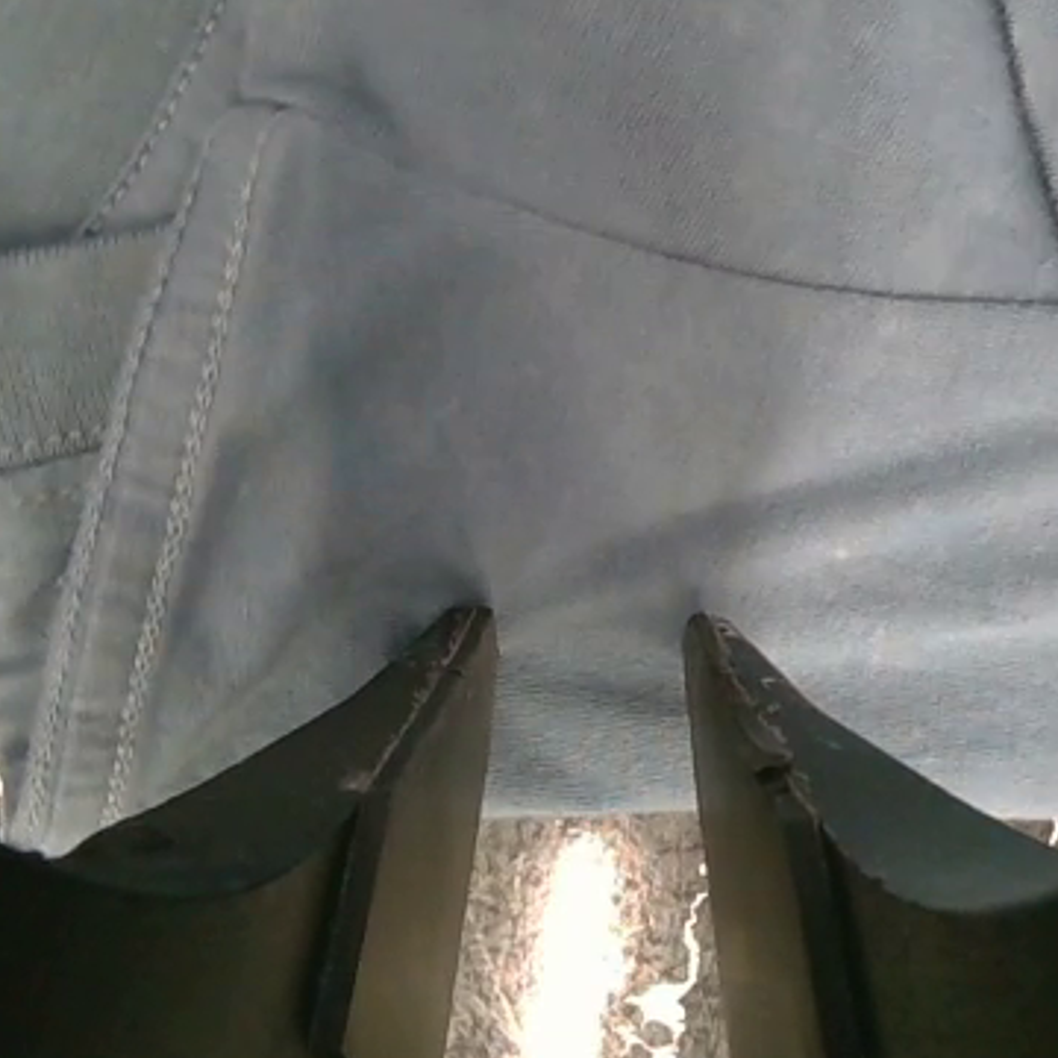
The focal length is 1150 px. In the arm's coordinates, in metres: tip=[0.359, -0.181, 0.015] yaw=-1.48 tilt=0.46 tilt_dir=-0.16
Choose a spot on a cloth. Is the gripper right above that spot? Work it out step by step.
Cloth: at (921, 233)
Where the gripper would land: (579, 645)
Offset right in the image ≈ 0.038 m
Offset up in the image ≈ 0.054 m
Image right, in the arm's axes = (cos(yaw), sin(yaw)) = (cos(-1.48), sin(-1.48)) = (0.091, -0.996)
Image up, in the arm's axes = (-sin(yaw), cos(yaw)) = (0.996, 0.091)
Move = offset right * image right + offset up * image up = 0.038 * (0.091, -0.996) + 0.054 * (0.996, 0.091) = (0.057, -0.033) m
Goal = tip + move = (0.359, -0.181) + (0.057, -0.033) = (0.416, -0.214) m
Distance to move = sqrt(0.057^2 + (-0.033)^2) = 0.066 m
Lined up (within 0.02 m)? 0.066 >= 0.02, so no
